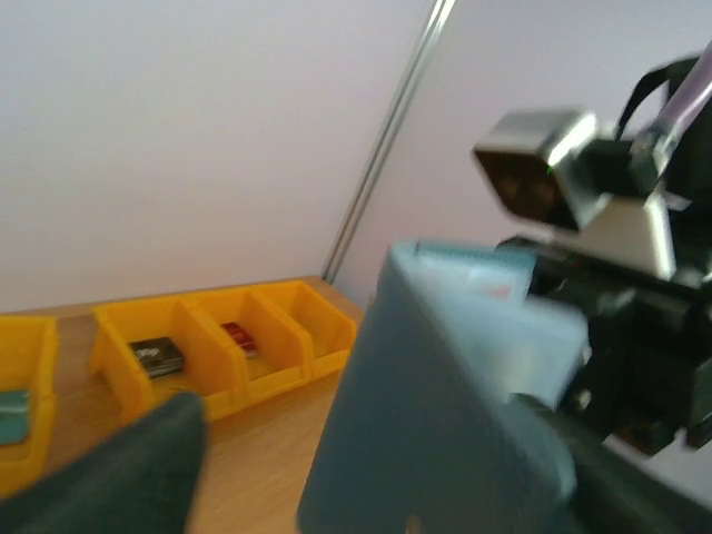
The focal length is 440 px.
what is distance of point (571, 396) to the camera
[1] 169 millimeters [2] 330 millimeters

[1]

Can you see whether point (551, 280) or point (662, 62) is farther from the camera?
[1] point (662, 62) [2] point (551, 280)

[1]

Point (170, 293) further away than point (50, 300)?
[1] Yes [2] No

[1]

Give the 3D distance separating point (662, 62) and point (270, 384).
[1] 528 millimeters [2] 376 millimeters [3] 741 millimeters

[3]

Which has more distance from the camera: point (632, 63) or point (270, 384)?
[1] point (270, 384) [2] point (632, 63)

[2]

